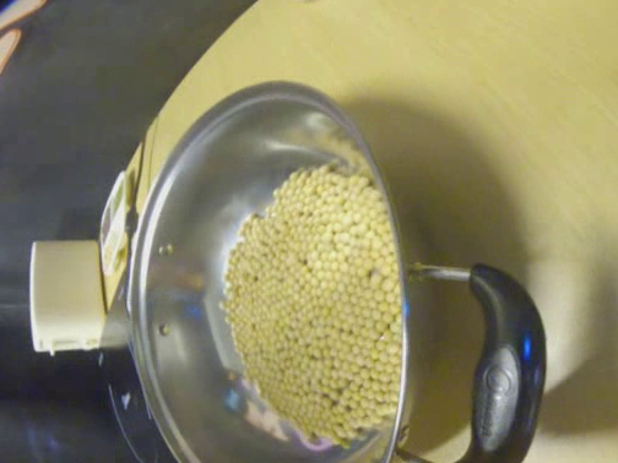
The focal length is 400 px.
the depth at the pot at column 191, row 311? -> ~32.4 cm
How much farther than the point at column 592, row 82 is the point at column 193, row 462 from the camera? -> ~10.2 cm
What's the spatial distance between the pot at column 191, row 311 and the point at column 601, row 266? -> ~30.3 cm
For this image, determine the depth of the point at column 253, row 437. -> ~26.2 cm
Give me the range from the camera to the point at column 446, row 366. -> ~18.4 cm
